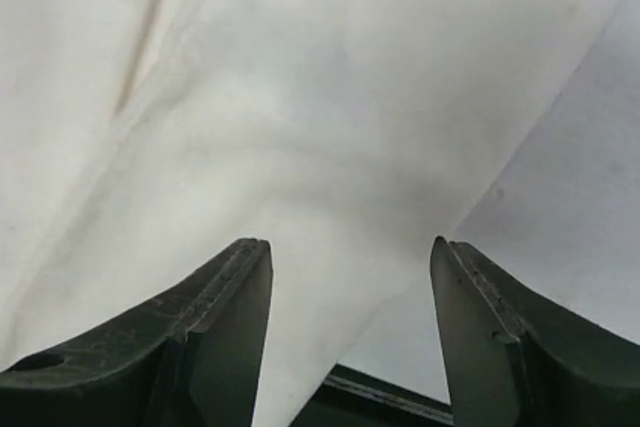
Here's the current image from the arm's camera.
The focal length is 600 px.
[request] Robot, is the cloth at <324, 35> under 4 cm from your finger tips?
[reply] No
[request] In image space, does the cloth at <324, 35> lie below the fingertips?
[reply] No
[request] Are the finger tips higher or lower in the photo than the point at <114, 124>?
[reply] Lower
